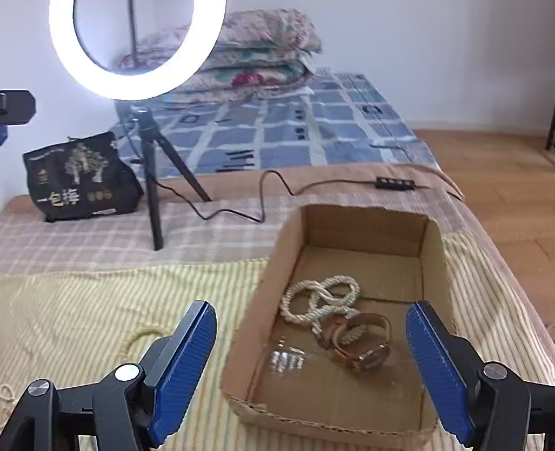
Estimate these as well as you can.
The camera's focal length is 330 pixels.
Operator: So how far away from us is the cardboard box located at (x=264, y=324) in this picture in meters?
Robot: Around 0.313 meters
Operator: If you measured from the camera, would the spot at pixel (x=536, y=135) or the spot at pixel (x=414, y=217) be closer?
Robot: The spot at pixel (x=414, y=217)
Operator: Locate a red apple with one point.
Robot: I can't answer that: there isn't a red apple in the photo.
